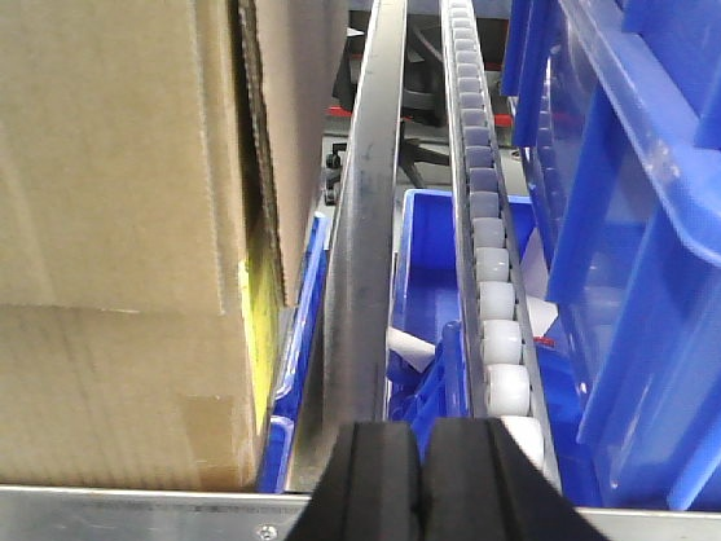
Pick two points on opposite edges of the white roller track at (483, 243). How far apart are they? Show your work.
True size ≈ 4.1 cm
Edge pixels: (458, 248), (515, 238)
Apparent size = √((515 - 458)² + (248 - 238)²) = 58 px
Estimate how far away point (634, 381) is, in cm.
25.9
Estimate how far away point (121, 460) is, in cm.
24.9
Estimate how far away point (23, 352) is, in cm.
21.1
